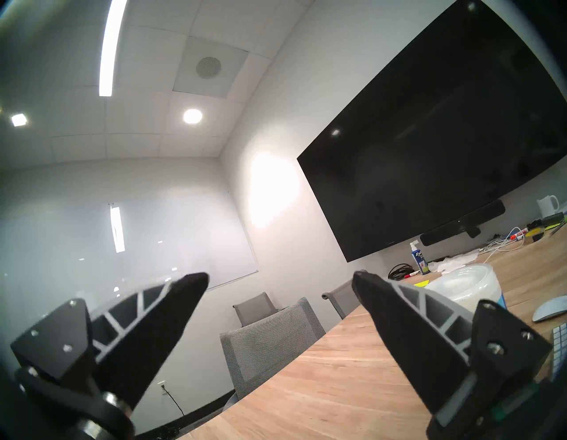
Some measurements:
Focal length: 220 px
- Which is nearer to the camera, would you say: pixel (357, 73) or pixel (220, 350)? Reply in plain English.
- Looking at pixel (357, 73) and pixel (220, 350), the camera sits closer to pixel (357, 73).
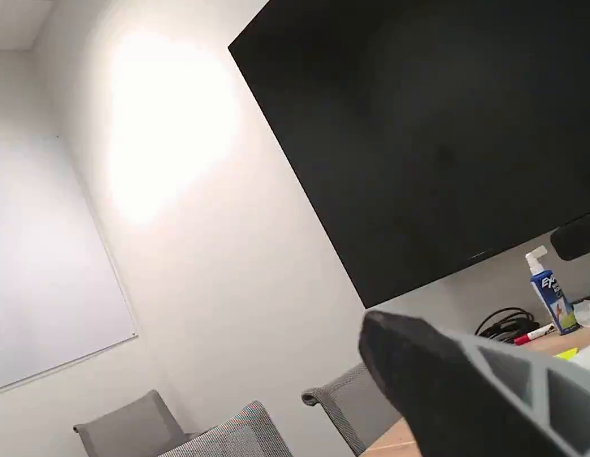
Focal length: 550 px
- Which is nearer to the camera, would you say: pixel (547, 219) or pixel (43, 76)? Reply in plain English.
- Looking at pixel (547, 219) and pixel (43, 76), the camera sits closer to pixel (547, 219).
